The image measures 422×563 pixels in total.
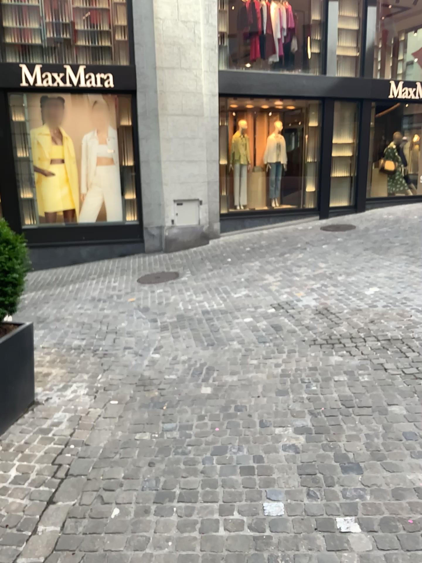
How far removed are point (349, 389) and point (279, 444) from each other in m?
0.86

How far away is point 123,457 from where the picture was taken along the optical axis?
2.67 meters

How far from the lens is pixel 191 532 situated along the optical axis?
2045 millimetres

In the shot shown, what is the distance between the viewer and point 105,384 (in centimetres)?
369

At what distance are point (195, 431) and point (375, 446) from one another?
1.05 meters

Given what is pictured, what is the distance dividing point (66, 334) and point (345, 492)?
342 cm

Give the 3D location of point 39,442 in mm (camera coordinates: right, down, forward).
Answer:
(-1027, 1004, 2828)

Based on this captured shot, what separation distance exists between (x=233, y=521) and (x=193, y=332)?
285cm

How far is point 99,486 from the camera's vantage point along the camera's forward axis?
243cm

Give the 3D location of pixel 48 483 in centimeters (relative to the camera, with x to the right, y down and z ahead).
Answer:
(-85, 109, 245)

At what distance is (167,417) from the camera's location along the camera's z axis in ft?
10.2

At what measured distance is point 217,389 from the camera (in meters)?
3.48

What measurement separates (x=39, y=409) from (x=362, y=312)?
3.28 metres

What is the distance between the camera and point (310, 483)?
228cm

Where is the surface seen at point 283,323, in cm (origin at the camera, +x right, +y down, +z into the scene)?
(76, 50, 487)

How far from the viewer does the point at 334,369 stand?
3.63 metres

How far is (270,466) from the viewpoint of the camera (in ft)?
8.06
